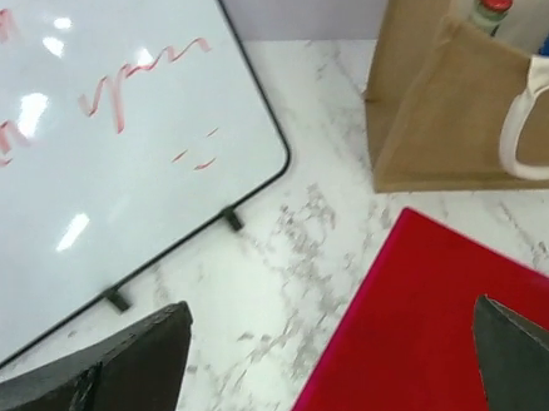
* **the red-capped bottle at (x=494, y=1) side relative to gripper (left/right):** right
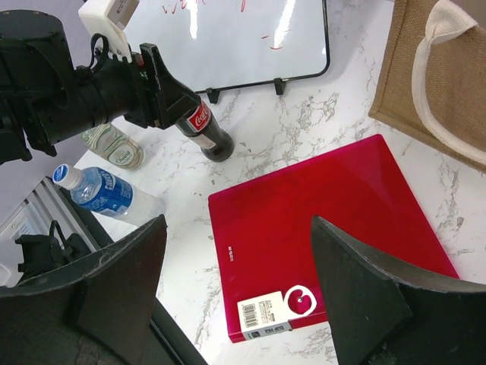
* **the bottle side relative to gripper (left/right):** left
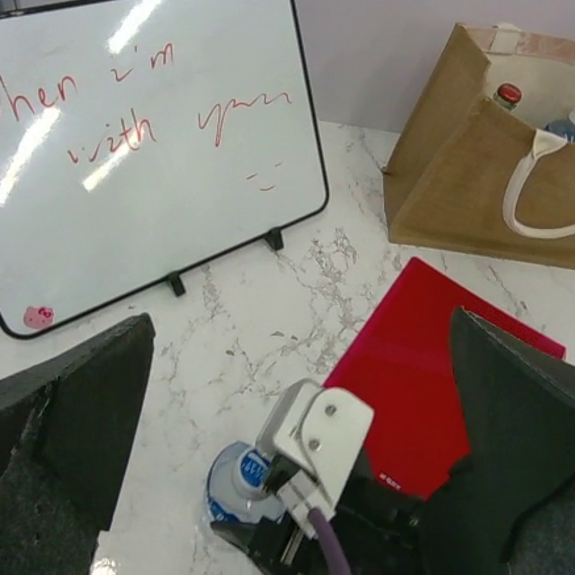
* **the bottle at (x=234, y=486) side relative to gripper (left/right):** left
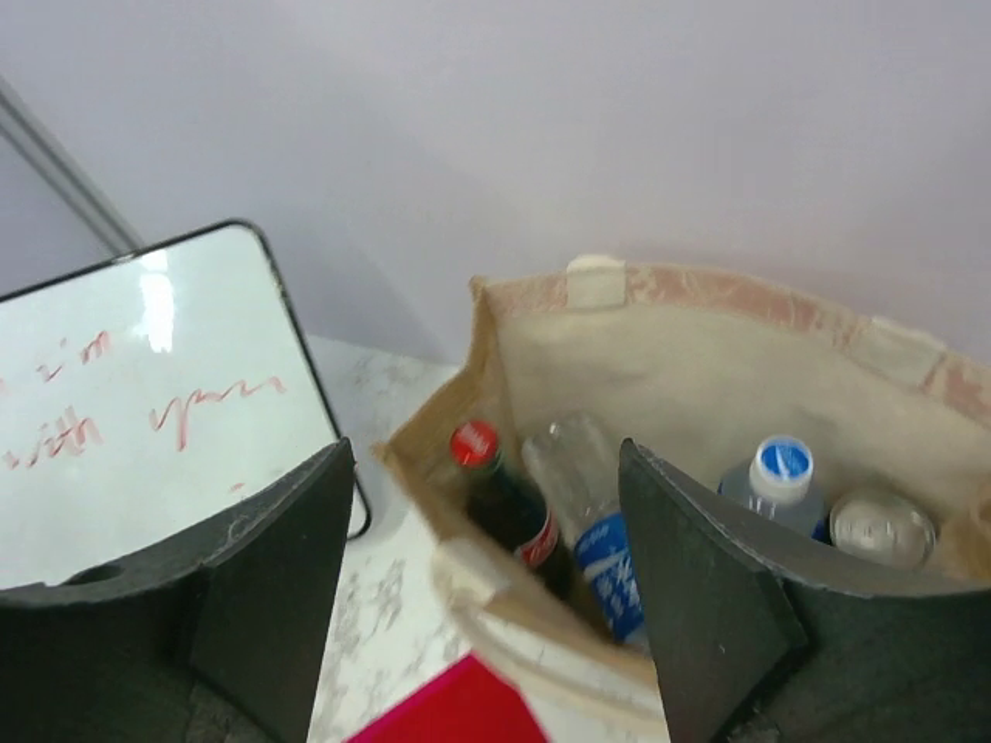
* **the blue label at (x=596, y=534) side relative to gripper (left/right):** right
